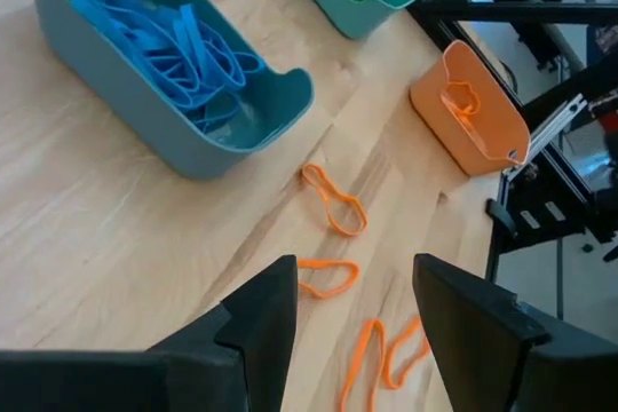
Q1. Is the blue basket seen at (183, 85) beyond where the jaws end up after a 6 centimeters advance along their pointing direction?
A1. Yes.

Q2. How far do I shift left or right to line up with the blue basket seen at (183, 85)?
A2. 96 millimeters left.

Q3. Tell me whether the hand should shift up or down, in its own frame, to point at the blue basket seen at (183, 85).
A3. Up.

